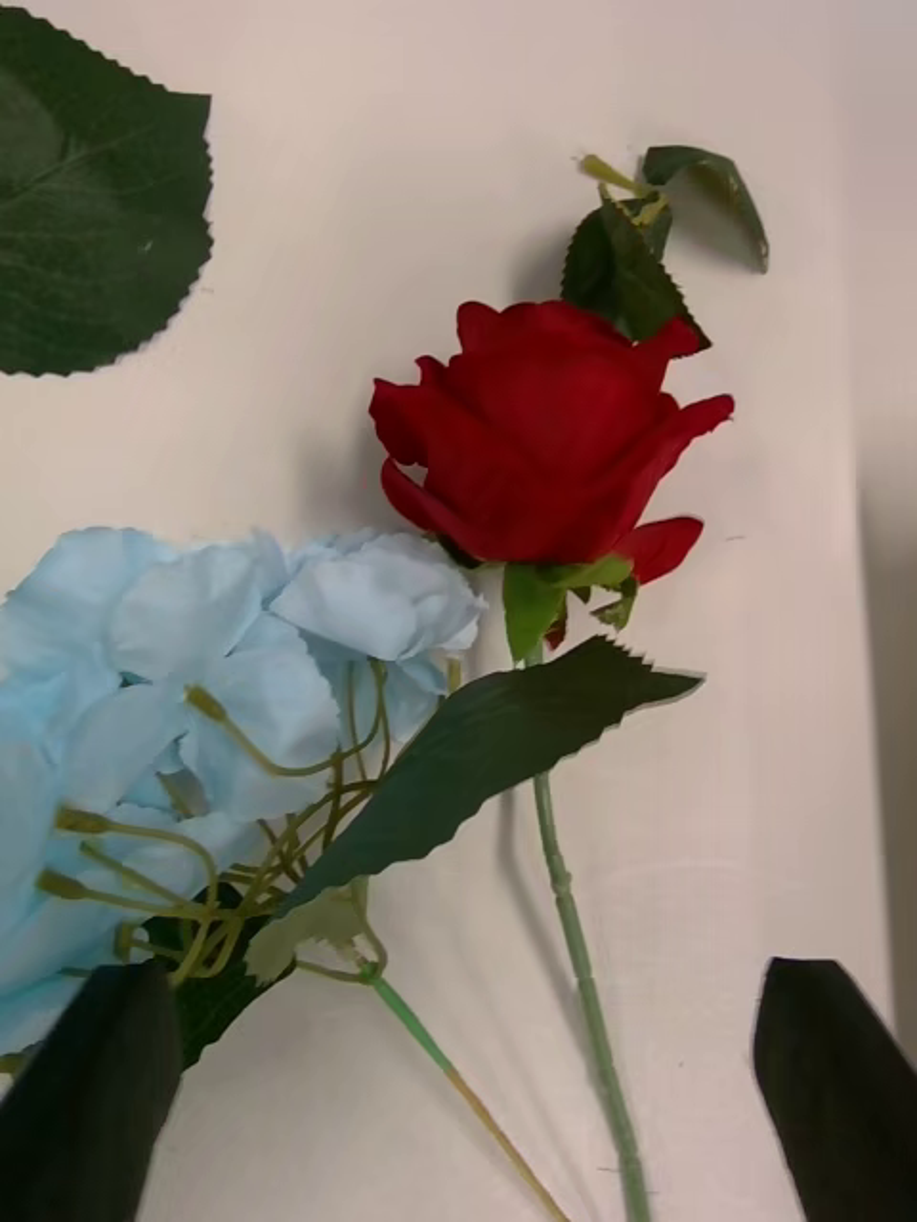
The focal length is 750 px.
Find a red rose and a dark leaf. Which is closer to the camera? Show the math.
Red rose: at (553, 430), depth: about 16.4 cm
Dark leaf: at (104, 197), depth: about 20.1 cm
Depths: 16.4 < 20.1
Closer to the camera: red rose
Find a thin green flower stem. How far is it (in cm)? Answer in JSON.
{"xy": [612, 1100], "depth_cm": 23.0}
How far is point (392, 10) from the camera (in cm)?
22.8
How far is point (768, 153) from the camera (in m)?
0.24
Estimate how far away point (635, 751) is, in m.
0.23
